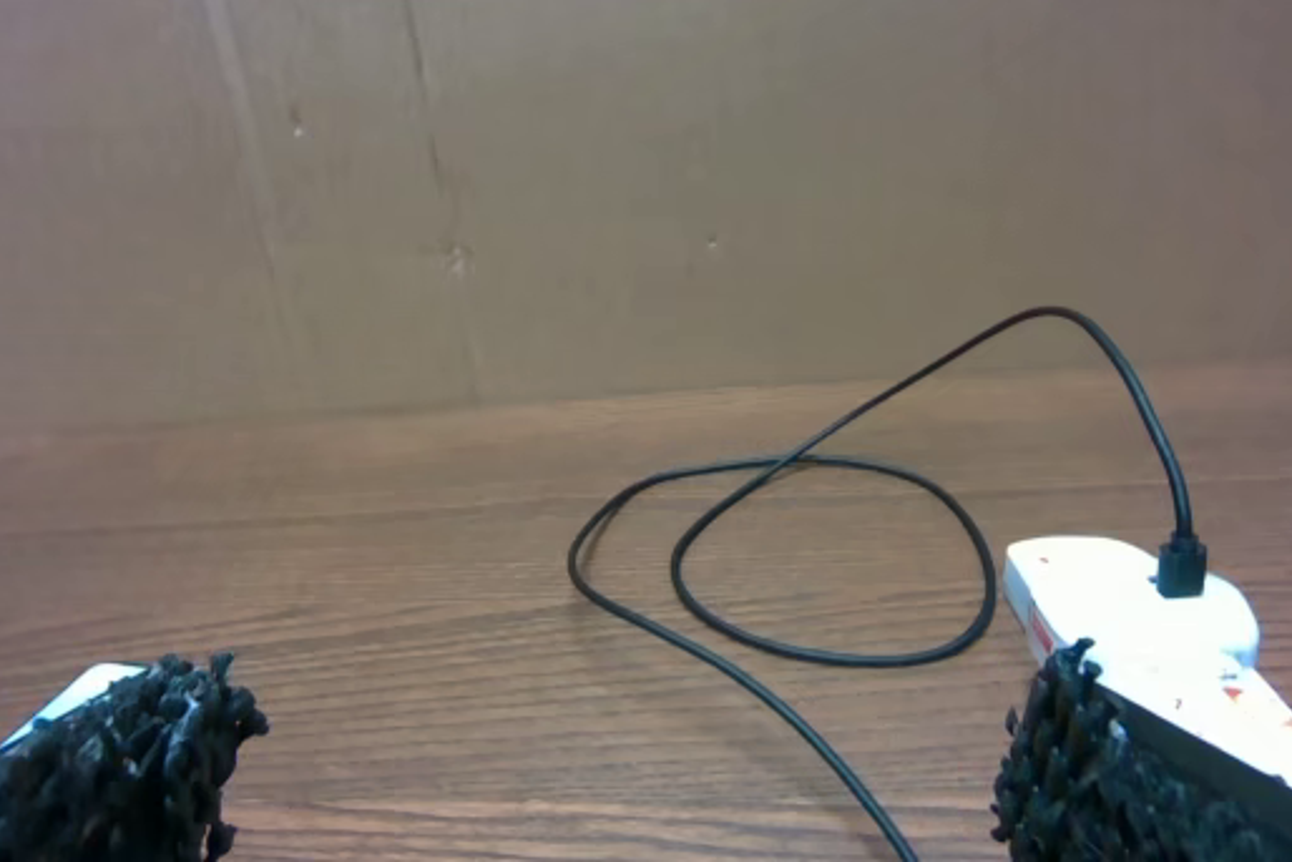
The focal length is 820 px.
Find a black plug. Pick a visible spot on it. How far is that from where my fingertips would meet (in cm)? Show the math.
Where the fingertips would meet: pixel (627, 705), depth ≈ 9.5 cm
Black plug: pixel (1180, 574), depth ≈ 28.8 cm
Forward = object depth - fingertip depth = 28.8 - 9.5 = 19.3 cm
Right of the fingertips ≈ 19.6 cm
Down from the fingertips ≈ 2.5 cm
Distance = √(forward² + right² + down²) = √(19.3² + 19.6² + 2.5²) = 27.6 cm
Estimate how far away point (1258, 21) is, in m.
0.49
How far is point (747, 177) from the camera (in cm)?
55.7
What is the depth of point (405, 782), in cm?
32.0
